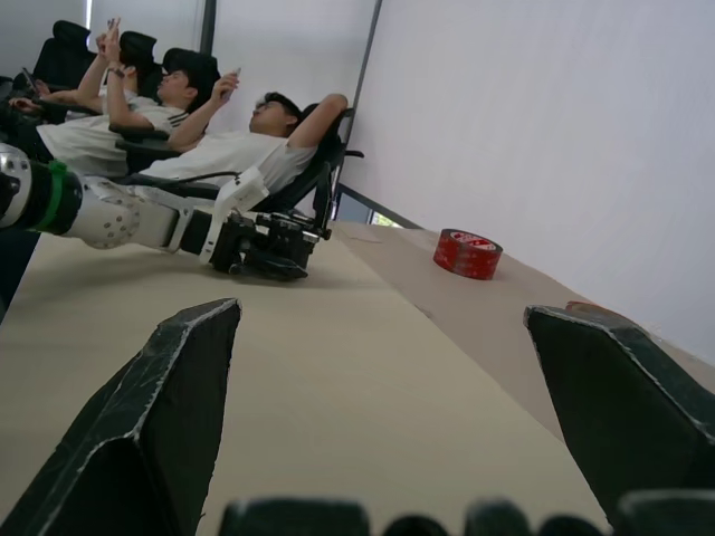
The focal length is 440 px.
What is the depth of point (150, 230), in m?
0.453
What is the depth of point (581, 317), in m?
0.083
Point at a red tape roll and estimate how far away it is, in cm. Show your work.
Pixel: (468, 252)
Opposite edges: (437, 245), (496, 264)
Size in the image = sqrt((496 - 437)**2 + (264 - 245)**2) = 62 px
True size ~ 9.9 cm
Distance = focal length * true size / size in the image = 440 * 9.9 / 62 = 70.3 cm
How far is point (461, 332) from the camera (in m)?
0.497
